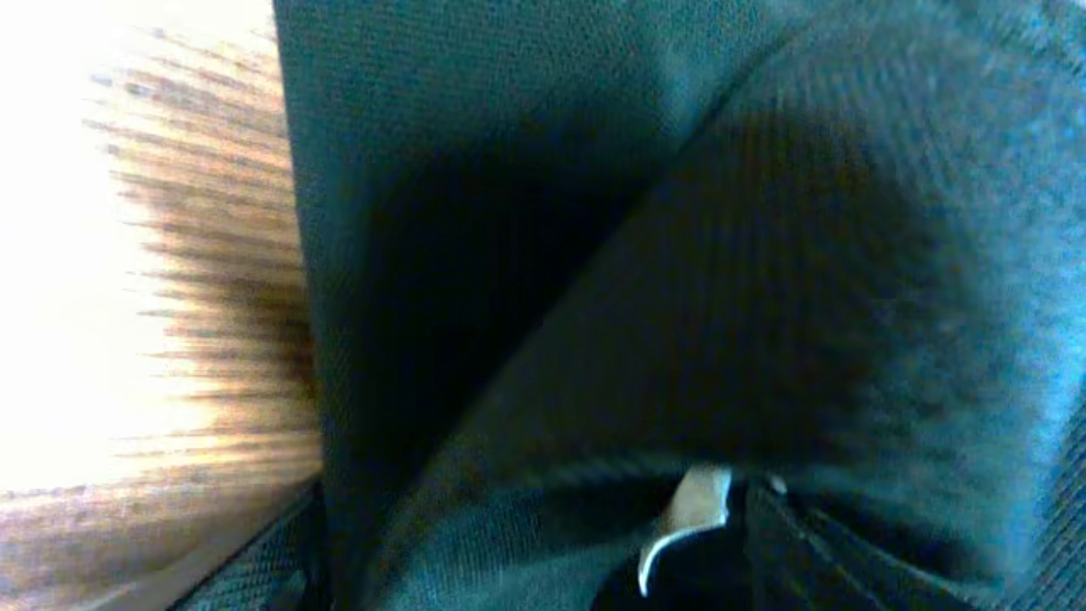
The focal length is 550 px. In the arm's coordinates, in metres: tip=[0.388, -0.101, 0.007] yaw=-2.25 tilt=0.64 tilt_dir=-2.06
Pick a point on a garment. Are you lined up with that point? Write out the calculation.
Garment: at (481, 319)
Where the gripper would land if it went straight down: (539, 501)
Error right in the image ~ -0.002 m
Error up in the image ~ 0.030 m
Image right, in the arm's axes = (cos(yaw), sin(yaw)) = (cos(-2.25), sin(-2.25)) = (-0.628, -0.778)
Image up, in the arm's axes = (-sin(yaw), cos(yaw)) = (0.778, -0.628)
Move = error right * image right + error up * image up = -0.002 * (-0.628, -0.778) + 0.030 * (0.778, -0.628) = (0.025, -0.017) m
New position = tip + move = (0.388, -0.101) + (0.025, -0.017) = (0.413, -0.118) m
Length of the move = sqrt(0.025**2 + (-0.017)**2) = 0.030 m
Lined up (within 0.02 m)? 0.030 >= 0.02, so no
